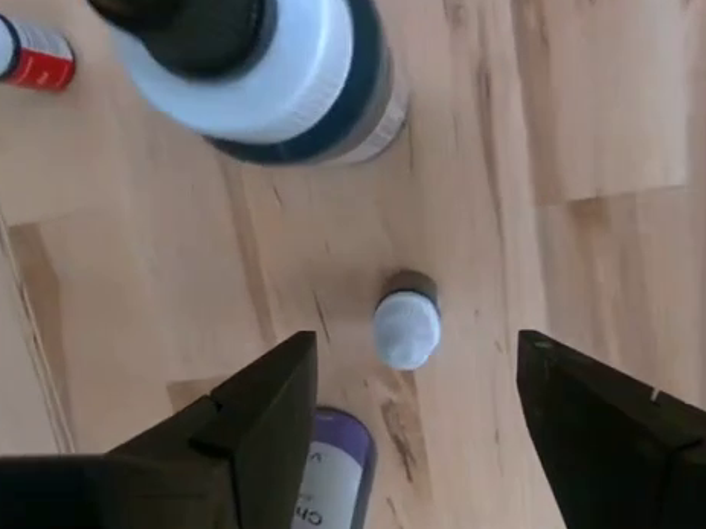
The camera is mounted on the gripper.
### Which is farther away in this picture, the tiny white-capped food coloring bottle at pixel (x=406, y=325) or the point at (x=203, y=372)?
The point at (x=203, y=372)

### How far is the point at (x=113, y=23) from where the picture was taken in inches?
1.8 in

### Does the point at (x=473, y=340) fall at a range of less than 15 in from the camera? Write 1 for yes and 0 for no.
1

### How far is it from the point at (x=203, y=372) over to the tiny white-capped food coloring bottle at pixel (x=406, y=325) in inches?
3.5 in

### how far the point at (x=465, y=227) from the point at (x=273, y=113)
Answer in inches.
4.0 in

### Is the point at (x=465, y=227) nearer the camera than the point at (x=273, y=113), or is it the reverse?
The point at (x=273, y=113)

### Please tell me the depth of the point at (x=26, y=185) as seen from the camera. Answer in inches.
6.8 in

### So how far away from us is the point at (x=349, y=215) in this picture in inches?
6.1 in

